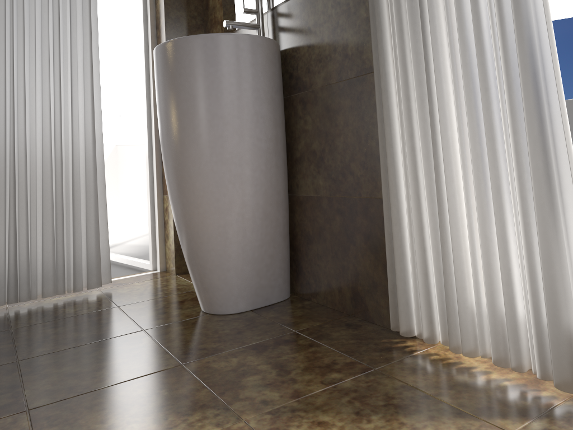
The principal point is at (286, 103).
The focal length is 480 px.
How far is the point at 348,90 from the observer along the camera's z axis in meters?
1.48

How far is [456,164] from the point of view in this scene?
1.10m

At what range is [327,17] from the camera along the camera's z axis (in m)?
1.57

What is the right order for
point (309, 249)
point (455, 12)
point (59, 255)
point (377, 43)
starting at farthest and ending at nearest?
1. point (59, 255)
2. point (309, 249)
3. point (377, 43)
4. point (455, 12)

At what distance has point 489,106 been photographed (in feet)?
3.36

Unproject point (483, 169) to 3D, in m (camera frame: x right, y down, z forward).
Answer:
(0.42, 0.14, 1.03)

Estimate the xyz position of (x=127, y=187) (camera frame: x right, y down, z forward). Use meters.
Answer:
(-0.86, 0.46, 2.62)

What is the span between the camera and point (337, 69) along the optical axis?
1528 millimetres

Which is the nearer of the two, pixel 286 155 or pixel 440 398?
pixel 440 398

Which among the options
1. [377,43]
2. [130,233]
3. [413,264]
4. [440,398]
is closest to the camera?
[440,398]

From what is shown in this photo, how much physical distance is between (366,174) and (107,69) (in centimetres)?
199

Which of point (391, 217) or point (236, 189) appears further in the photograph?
point (236, 189)

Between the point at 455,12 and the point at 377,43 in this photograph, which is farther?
the point at 377,43

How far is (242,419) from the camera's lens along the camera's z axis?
917 mm

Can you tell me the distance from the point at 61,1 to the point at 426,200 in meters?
1.74

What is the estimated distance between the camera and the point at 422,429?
0.84 meters

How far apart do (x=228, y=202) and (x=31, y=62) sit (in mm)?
1087

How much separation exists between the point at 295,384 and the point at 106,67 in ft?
7.54

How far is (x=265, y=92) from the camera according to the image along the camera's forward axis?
160 centimetres

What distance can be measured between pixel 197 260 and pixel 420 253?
29.2 inches

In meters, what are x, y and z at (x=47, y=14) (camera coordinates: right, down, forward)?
(-1.00, -0.37, 2.03)

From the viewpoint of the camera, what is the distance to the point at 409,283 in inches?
47.4

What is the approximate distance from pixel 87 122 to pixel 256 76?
89 cm
